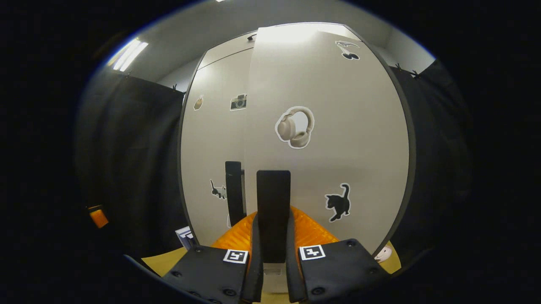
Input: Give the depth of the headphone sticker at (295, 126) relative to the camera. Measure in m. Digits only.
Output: 0.167
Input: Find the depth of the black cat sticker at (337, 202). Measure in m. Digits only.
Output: 0.152
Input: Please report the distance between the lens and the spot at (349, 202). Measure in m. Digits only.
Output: 0.148
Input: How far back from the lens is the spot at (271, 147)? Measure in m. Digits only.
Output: 0.175
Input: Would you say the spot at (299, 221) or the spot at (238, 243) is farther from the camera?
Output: spot at (299, 221)
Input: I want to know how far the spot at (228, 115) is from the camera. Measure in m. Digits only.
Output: 0.280
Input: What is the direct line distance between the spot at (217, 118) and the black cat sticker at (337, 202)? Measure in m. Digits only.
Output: 0.304
